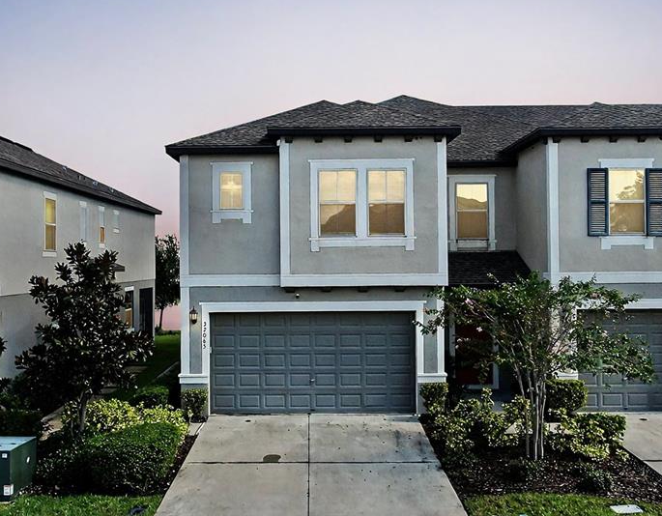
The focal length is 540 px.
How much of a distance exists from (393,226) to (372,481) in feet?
17.3

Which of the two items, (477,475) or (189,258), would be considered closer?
(477,475)

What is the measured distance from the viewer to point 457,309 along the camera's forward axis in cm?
931

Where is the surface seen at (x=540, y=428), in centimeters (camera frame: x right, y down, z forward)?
(338, 274, 874)

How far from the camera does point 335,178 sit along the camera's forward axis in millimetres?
11503

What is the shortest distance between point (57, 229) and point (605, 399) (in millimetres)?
14298

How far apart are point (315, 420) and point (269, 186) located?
5144 mm

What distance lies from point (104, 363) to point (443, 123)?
793 centimetres

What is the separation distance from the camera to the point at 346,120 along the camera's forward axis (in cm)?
1153

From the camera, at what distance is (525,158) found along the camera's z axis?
43.5 ft

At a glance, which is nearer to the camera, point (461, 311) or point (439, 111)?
point (461, 311)

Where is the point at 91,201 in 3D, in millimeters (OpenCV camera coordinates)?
(-7544, -1790, 16778)

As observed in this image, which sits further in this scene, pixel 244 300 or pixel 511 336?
pixel 244 300

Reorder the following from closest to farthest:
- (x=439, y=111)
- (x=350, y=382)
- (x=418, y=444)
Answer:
1. (x=418, y=444)
2. (x=350, y=382)
3. (x=439, y=111)

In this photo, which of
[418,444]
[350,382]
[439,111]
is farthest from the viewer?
[439,111]

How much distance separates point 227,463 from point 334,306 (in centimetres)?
407

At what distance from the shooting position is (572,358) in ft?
27.4

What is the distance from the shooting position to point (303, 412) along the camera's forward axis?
11.9m

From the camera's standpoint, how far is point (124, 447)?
778 cm

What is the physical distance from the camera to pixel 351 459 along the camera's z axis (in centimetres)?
930

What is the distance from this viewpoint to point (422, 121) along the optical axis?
1142 cm

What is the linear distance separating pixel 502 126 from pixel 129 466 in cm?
1333

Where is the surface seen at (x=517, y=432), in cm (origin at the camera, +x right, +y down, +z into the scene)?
(338, 315, 983)
